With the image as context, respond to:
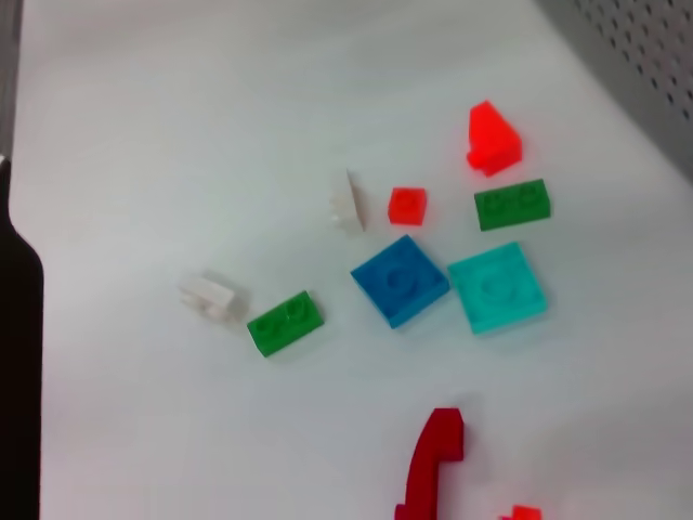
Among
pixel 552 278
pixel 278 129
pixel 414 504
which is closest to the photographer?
pixel 414 504

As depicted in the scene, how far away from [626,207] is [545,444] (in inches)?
4.49

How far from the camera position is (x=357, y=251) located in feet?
1.039

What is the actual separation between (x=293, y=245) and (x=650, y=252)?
0.534ft

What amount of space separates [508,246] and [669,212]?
2.76 inches

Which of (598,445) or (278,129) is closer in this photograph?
(598,445)

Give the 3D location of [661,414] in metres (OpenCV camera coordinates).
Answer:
(0.113, 0.055, 0.244)

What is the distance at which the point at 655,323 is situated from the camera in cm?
26.3

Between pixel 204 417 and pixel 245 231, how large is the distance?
0.327 ft

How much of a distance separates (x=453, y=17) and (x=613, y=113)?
0.121m

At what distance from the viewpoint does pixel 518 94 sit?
1.126 feet

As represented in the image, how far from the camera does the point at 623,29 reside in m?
0.266

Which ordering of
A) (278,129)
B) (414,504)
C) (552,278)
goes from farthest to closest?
(278,129), (552,278), (414,504)

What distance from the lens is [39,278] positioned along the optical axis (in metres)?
0.359

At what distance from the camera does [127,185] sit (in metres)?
0.382

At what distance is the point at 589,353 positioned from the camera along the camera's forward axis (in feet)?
0.862

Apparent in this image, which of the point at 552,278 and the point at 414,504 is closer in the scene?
the point at 414,504

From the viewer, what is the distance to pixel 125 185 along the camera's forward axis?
15.06 inches

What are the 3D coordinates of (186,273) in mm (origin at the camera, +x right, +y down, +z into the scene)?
(-85, 5, 336)

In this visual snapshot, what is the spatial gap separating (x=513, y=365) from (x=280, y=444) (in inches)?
3.99

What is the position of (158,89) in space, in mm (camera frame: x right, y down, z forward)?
(-124, -112, 422)

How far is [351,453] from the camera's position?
26.5 cm

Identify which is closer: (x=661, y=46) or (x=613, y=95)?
(x=661, y=46)
